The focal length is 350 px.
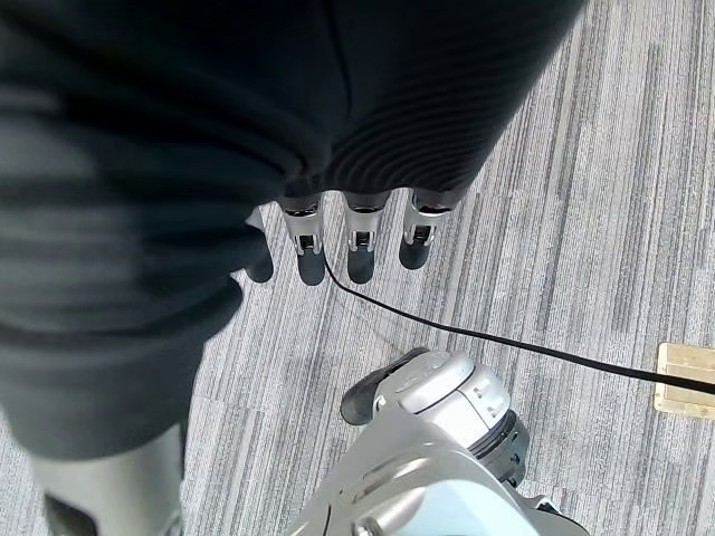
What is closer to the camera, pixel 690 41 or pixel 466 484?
pixel 466 484

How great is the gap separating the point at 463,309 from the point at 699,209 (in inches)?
17.22

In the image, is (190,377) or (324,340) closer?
(190,377)

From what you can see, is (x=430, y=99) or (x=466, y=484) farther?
(x=466, y=484)

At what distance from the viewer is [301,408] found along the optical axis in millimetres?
660

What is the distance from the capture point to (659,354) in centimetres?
59.7

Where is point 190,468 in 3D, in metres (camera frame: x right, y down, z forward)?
(-0.295, 0.360, 0.695)

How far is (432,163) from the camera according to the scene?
0.09 m

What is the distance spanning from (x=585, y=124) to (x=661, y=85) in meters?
0.16

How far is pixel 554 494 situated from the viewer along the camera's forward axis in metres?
0.61

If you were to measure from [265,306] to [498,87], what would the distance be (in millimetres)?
626

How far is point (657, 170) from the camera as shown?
2.035 ft

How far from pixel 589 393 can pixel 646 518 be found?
235mm

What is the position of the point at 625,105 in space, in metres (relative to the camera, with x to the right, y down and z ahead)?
(0.513, -0.324, 0.634)

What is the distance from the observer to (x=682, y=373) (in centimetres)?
59.1

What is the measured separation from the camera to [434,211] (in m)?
0.14

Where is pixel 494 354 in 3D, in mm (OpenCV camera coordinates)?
(271, 122, 623)

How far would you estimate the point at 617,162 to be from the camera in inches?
24.71

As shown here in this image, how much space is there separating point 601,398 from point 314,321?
0.51m

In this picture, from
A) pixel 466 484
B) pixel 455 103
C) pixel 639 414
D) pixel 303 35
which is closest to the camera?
pixel 303 35

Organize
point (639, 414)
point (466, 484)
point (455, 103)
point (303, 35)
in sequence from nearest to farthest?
point (303, 35), point (455, 103), point (466, 484), point (639, 414)

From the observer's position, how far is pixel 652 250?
0.60 metres

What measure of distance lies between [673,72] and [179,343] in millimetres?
939
